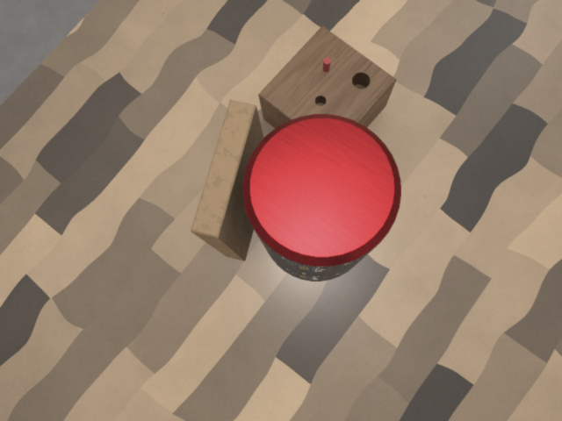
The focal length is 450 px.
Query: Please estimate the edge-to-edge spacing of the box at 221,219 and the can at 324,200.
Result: 4 millimeters
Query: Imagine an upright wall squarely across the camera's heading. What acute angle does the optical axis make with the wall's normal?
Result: 77°
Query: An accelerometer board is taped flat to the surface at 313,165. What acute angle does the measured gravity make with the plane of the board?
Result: 90°
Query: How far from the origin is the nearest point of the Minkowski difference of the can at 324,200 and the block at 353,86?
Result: 5 millimeters
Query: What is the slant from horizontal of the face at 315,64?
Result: 0°
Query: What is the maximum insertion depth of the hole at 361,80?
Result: 16 millimeters
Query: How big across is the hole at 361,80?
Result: 12 millimeters
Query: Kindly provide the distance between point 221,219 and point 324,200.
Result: 49 millimeters
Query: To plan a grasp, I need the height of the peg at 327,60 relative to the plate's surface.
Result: 10 millimeters
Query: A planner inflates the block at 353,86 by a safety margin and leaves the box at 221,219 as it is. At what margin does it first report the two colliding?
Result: 25 millimeters
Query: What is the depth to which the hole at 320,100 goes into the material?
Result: 11 millimeters
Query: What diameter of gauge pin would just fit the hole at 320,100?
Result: 7 millimeters
